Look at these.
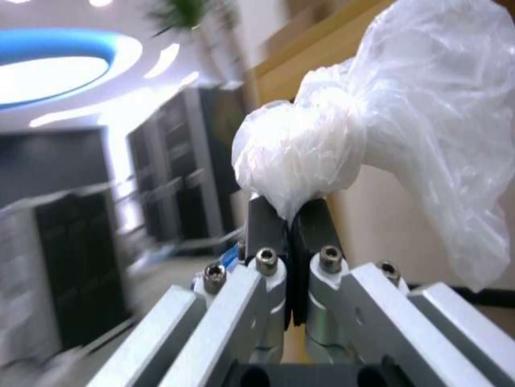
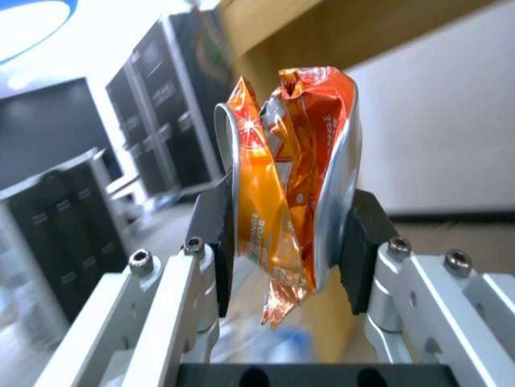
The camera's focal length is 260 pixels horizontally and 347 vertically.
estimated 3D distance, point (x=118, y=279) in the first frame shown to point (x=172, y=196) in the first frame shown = 4.1 feet
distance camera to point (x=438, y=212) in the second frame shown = 3.3 feet
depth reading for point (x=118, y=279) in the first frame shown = 5.3 feet
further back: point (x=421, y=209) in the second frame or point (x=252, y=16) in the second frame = Point (x=421, y=209) in the second frame
